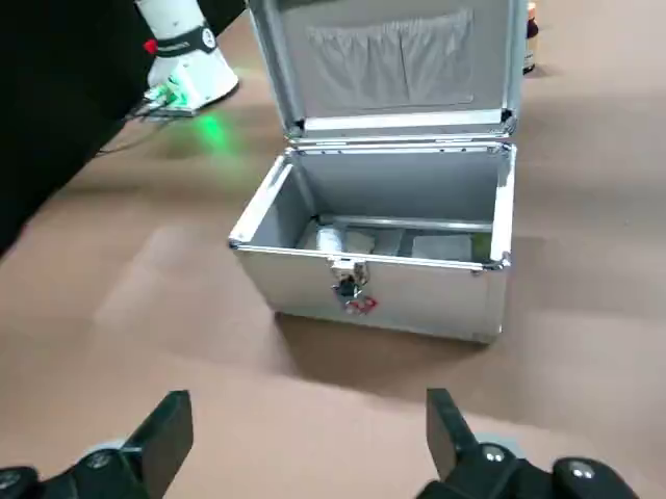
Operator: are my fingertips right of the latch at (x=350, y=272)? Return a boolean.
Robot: false
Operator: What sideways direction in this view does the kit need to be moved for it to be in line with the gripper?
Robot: left
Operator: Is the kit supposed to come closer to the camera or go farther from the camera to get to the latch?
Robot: closer
